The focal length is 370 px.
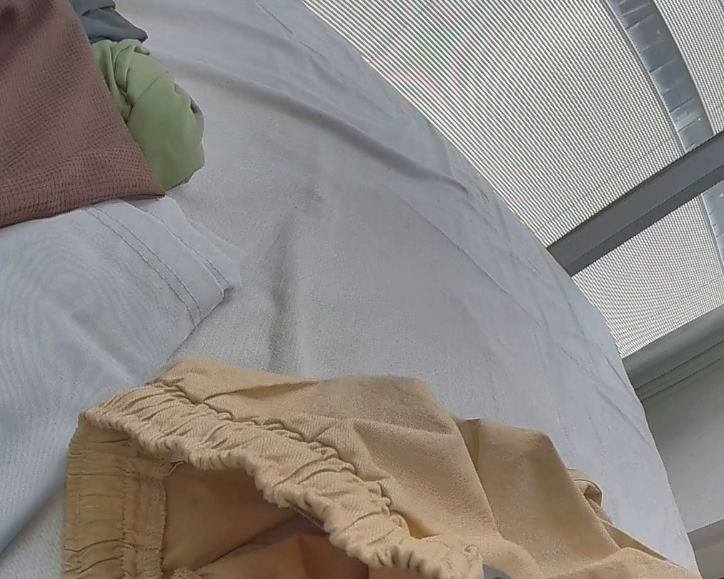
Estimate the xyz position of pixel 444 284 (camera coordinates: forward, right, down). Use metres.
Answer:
(0.436, 0.096, -0.007)

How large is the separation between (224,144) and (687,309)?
6.428 feet

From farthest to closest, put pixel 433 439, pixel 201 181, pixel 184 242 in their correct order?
pixel 201 181 → pixel 184 242 → pixel 433 439

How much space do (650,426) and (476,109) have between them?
5.857 feet

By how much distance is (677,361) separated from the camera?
1379 millimetres

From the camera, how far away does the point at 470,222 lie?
0.673 metres

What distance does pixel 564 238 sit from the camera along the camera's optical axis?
4.489ft

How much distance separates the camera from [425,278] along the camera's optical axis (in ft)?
1.355

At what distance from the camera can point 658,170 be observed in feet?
3.741

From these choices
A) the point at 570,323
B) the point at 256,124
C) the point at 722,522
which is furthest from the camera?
the point at 722,522

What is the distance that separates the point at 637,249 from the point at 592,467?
1211 millimetres

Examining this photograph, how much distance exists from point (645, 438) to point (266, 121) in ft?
3.776

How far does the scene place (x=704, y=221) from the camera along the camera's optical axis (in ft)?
3.637

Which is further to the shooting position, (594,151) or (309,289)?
(594,151)

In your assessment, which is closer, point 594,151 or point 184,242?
point 184,242

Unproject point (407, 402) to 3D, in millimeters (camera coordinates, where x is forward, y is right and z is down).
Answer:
(145, 18, 45)

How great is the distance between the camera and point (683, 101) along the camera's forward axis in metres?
0.964

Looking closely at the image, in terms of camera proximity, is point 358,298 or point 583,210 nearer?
point 358,298

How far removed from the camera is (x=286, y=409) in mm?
125

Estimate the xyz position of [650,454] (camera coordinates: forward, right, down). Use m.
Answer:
(0.756, 0.795, 0.436)

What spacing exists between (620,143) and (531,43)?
0.484 metres

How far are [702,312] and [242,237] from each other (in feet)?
6.708

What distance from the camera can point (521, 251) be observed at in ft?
2.829
